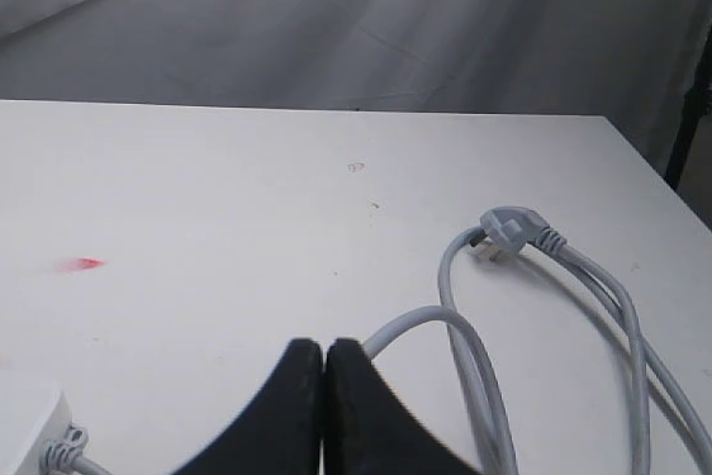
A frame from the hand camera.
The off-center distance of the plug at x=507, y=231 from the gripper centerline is 135 mm right.
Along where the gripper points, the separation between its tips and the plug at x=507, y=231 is 304 mm.
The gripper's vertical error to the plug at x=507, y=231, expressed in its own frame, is 69 mm down.
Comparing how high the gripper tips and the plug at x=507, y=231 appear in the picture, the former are lower.
